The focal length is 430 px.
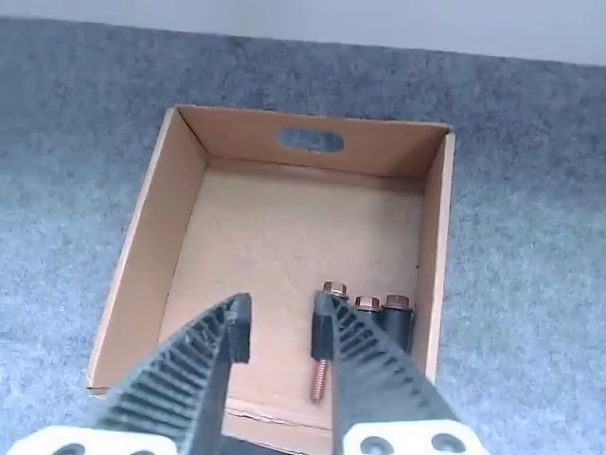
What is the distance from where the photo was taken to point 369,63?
14.31 inches

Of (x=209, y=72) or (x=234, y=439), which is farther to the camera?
(x=209, y=72)

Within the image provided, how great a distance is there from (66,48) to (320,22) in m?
0.260

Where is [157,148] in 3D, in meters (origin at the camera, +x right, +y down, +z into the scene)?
(-0.093, -0.048, 0.288)

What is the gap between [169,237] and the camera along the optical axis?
1.025 feet

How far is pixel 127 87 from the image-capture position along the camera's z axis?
0.401 meters

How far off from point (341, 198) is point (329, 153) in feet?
0.118

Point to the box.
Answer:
(142, 255)

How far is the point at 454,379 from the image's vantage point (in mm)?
274

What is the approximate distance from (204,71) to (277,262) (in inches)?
7.71

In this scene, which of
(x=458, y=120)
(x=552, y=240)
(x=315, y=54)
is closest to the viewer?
(x=552, y=240)

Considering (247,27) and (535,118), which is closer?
(535,118)

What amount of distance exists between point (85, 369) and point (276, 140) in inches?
8.57

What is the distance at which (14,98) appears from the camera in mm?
421

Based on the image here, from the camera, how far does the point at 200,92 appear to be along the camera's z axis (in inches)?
15.17

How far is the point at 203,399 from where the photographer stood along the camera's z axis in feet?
0.284

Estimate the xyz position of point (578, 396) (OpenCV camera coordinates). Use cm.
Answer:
(17.1, 10.7, 26.0)

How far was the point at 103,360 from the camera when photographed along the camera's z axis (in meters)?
0.252
